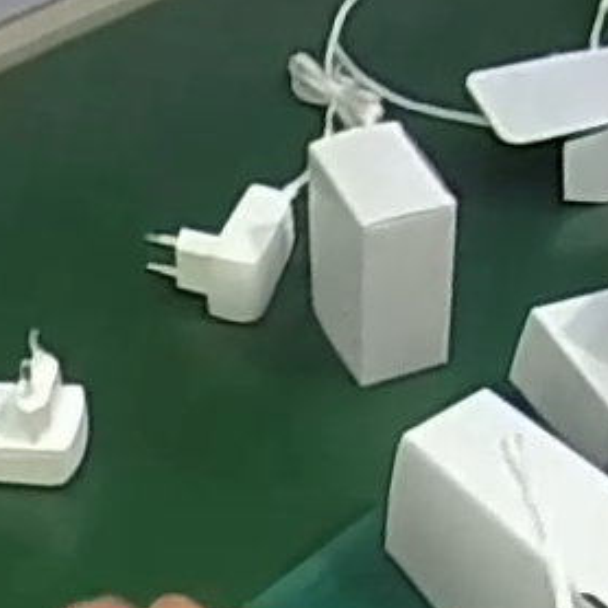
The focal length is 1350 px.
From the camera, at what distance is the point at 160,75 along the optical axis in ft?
2.79

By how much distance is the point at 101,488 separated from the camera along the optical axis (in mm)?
814

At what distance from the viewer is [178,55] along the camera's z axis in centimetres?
84.9

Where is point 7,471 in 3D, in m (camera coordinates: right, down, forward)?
(-0.121, 0.068, 0.544)

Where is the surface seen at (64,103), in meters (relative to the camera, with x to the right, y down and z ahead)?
(-0.147, -0.122, 0.847)

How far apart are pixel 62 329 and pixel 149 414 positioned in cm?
8.0

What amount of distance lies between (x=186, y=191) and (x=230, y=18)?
106mm

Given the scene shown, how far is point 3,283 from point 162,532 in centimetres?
18.5

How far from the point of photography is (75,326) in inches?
33.40

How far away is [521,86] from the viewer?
2.370ft

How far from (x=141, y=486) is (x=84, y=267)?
0.14 metres

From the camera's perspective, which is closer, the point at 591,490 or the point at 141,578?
the point at 591,490

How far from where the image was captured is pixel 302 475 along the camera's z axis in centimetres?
79.0

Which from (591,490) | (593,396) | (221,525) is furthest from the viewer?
(221,525)

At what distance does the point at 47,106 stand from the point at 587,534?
50.2 centimetres

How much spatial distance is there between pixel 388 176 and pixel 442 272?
0.150ft

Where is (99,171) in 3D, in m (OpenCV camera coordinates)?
(-0.127, -0.081, 0.852)

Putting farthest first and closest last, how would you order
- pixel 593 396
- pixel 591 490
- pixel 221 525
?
pixel 221 525
pixel 593 396
pixel 591 490

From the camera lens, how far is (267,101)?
84.9cm

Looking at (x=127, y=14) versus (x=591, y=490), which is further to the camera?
(x=127, y=14)

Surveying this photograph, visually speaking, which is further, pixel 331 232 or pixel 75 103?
pixel 75 103

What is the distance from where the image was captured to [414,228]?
1.829 feet

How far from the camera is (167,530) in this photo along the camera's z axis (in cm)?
81.0
